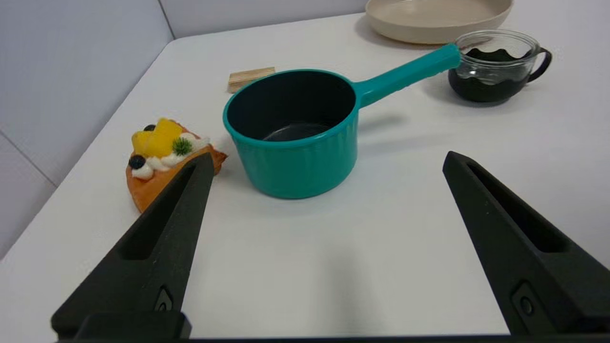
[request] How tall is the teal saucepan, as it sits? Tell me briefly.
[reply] Its top is 76mm up.
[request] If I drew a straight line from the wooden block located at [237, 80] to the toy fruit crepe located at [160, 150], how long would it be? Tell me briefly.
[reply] Best guess: 179mm.
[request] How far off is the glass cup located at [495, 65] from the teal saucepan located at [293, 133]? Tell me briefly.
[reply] approx 202mm
